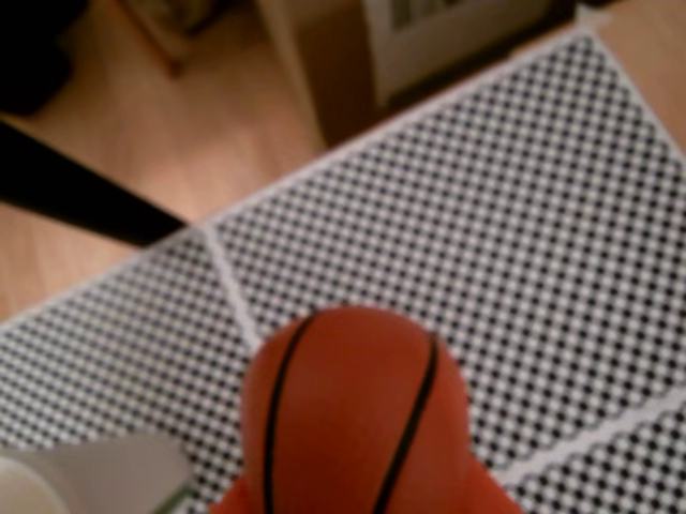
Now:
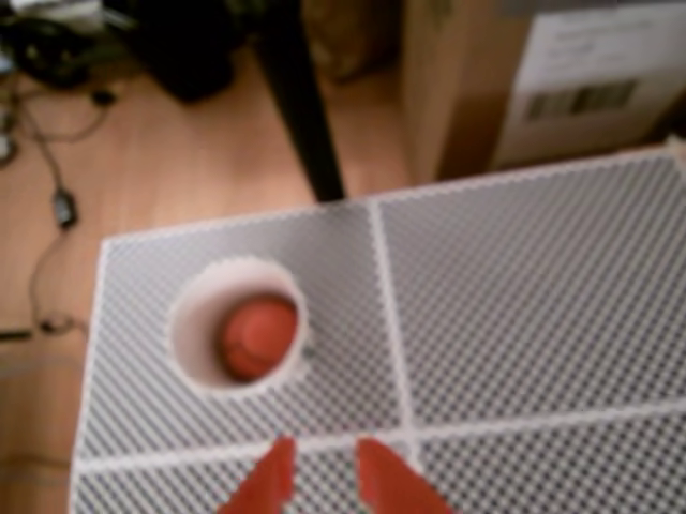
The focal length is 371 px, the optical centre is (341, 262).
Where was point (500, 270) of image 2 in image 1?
[400, 269]
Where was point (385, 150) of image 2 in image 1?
[272, 102]
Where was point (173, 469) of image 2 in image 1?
out of view
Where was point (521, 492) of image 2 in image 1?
out of view
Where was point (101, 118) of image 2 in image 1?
out of view
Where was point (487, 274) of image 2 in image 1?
[386, 280]
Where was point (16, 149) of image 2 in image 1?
out of view
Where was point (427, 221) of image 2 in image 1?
[290, 229]
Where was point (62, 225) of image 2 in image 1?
out of view
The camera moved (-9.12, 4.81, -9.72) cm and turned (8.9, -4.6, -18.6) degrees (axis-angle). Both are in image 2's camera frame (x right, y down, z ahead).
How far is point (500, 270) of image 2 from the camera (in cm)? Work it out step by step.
Same point in image 1: (400, 269)
Lens distortion: small
Corrected for the turn = (400, 269) rotated by (-8.9, 4.6, 18.6) degrees = (417, 351)
Shift in x = 417 - 500 = -83 px
Pixels from centre = 417 - 341 = 76 px
Depth = (focal length * move right - pixels from centre * move ahead) / shift = (371 * (-9.12) - 76 * (-9.72)) / (-83) = (-3383.52 - (-738.72)) / (-83) = -2644.8 / (-83) = 31.9 cm
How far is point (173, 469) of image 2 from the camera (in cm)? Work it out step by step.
Same point in image 1: out of view, so can't triangulate
Depth by eye: about 30.3 cm
